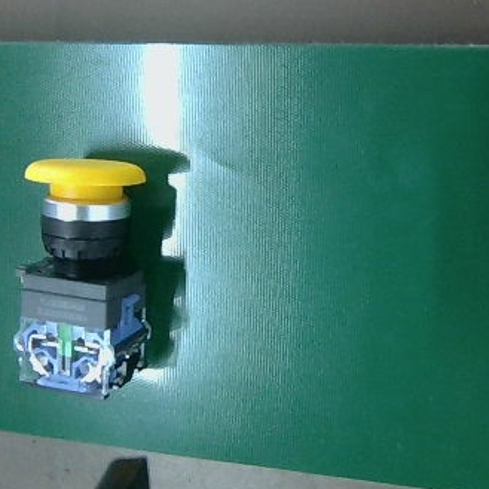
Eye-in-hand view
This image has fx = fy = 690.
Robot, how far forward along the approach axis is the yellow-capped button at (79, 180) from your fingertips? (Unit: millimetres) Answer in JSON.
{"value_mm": 75}
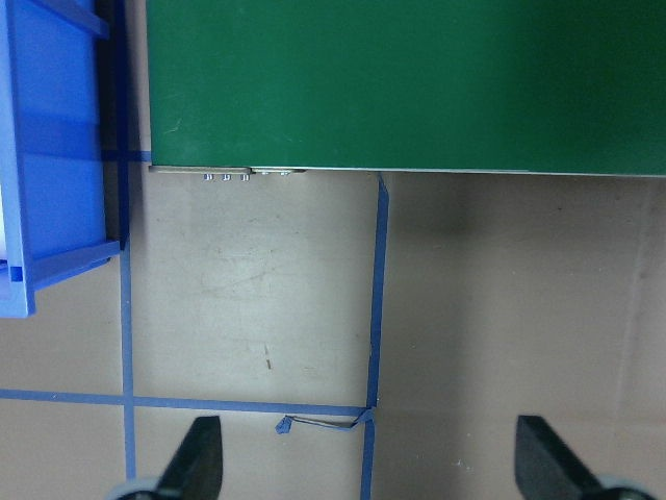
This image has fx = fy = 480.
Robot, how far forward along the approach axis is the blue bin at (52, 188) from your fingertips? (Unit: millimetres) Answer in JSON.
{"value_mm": 210}
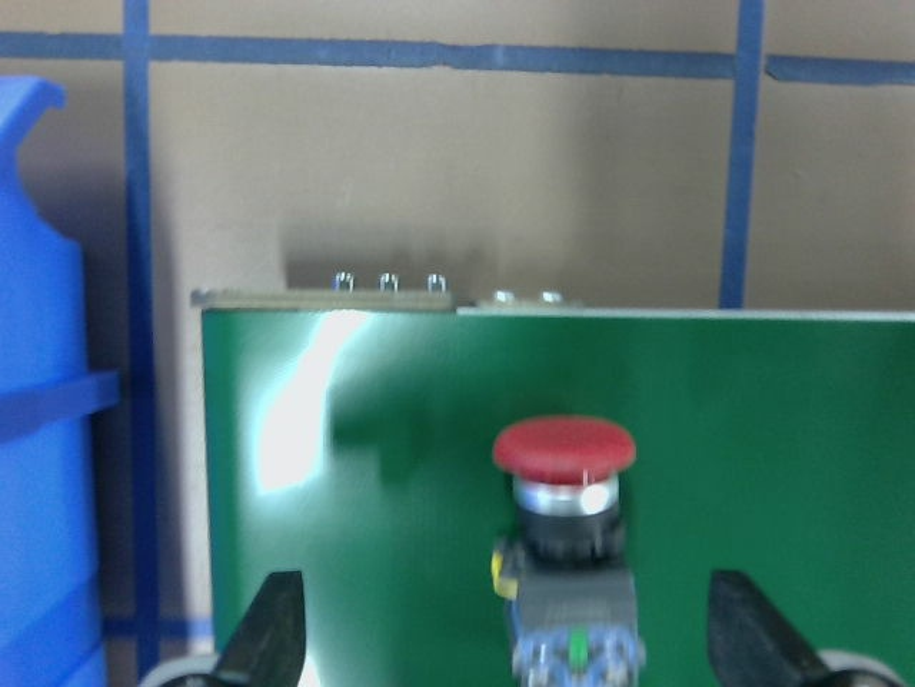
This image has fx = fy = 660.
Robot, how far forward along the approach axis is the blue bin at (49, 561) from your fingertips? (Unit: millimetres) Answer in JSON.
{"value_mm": 78}
